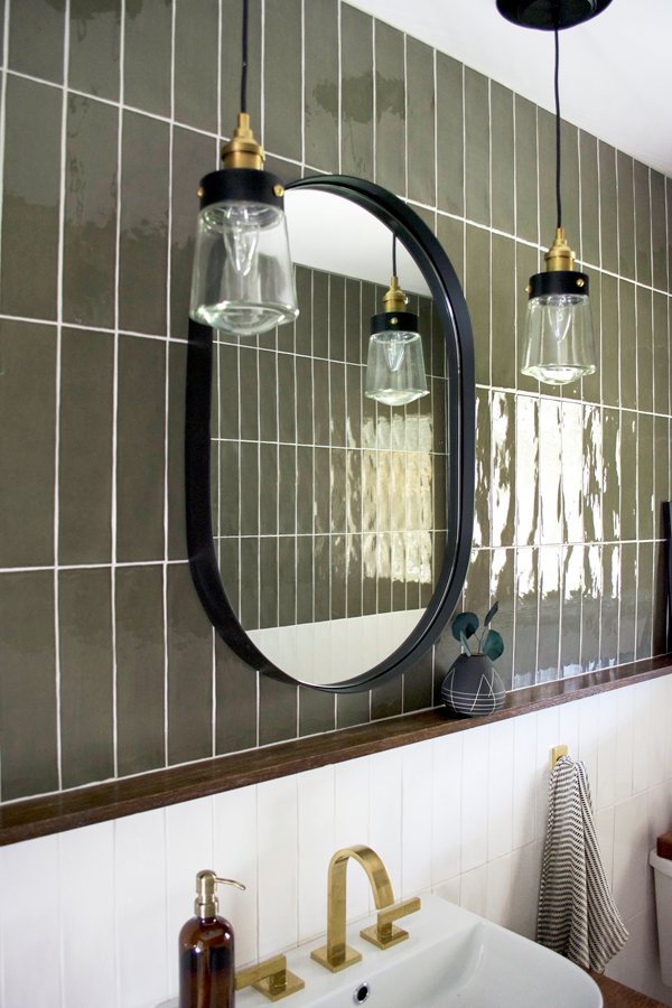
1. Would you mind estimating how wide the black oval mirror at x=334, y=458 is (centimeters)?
42.4 centimeters
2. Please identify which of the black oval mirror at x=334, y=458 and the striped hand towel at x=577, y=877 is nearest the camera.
the black oval mirror
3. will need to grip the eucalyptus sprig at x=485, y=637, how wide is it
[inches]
3.8 inches
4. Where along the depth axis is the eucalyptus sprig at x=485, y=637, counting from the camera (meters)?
1.714 meters
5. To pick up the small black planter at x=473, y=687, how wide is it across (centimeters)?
10.2 centimeters
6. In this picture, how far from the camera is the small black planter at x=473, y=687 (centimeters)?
165.0 centimeters
